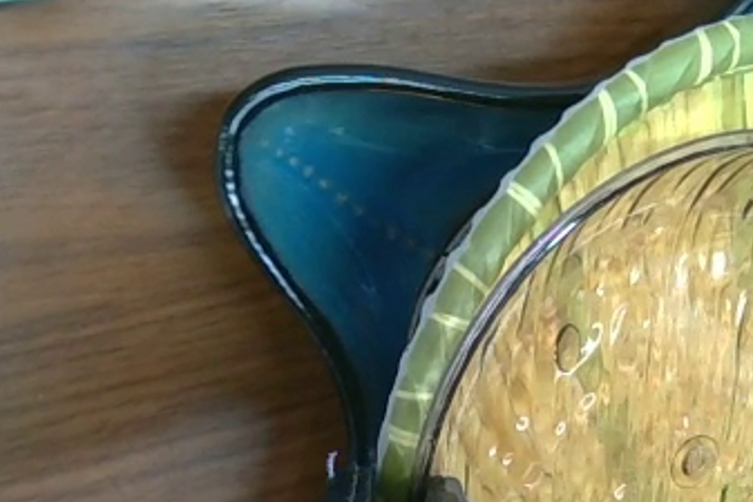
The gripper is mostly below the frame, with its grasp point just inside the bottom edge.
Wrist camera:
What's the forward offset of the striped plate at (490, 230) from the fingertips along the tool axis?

0.025 m in the pointing direction.

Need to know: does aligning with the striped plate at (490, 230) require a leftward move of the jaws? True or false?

False.

